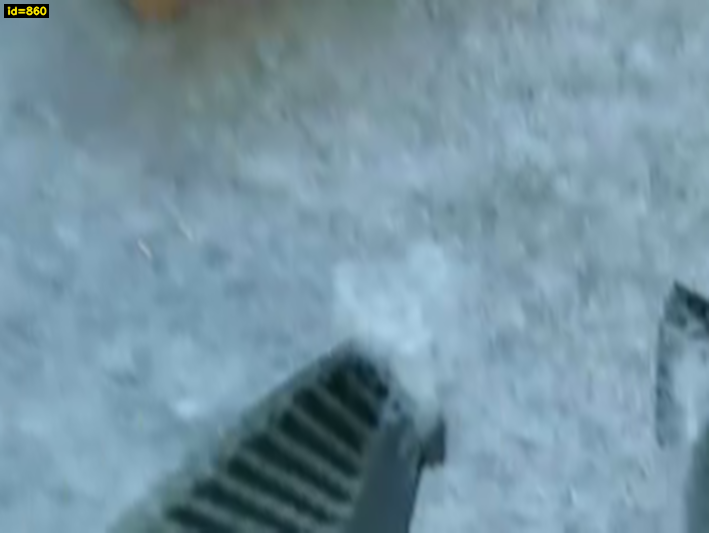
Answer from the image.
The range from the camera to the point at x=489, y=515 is 182 mm.
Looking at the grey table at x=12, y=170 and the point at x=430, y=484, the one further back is the grey table at x=12, y=170.
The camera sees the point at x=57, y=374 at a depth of 211 mm.
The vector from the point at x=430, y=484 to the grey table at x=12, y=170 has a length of 106 mm.
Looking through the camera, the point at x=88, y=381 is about 209 mm away.
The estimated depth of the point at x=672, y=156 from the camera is 181 mm.
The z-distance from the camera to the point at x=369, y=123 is 200 mm.
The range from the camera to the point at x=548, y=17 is 192 mm.
